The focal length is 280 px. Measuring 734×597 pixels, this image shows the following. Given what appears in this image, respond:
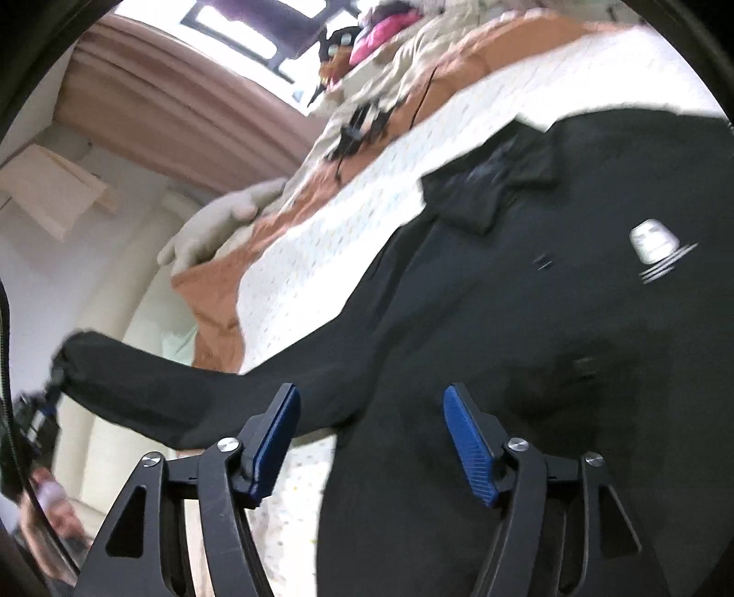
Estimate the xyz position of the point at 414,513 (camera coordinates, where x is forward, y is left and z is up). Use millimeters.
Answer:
(173, -33, -148)

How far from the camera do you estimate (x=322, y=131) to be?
43.84 inches

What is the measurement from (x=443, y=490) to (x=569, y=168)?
0.300 meters

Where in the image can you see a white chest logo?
(654, 243)

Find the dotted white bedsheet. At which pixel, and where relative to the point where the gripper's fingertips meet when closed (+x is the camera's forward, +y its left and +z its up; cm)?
[321,228], offset (42.0, 9.9, 21.3)

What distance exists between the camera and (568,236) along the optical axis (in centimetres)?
16.8

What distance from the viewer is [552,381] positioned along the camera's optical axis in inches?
5.96

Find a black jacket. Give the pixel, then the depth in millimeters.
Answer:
[550, 321], 157 millimeters

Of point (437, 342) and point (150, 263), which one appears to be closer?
point (437, 342)

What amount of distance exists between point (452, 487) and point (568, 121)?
391mm

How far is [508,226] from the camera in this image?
0.224 meters

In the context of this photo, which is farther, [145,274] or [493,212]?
[145,274]

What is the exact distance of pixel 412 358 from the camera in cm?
23.8

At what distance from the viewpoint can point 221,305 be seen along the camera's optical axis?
2.386ft

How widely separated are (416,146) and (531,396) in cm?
44.5

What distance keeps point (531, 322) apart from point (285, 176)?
1422 mm

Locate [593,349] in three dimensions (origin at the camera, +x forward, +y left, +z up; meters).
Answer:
(0.134, -0.139, -0.021)

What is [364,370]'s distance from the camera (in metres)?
0.277

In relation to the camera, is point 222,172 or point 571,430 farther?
point 222,172

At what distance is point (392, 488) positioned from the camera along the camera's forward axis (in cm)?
19.9
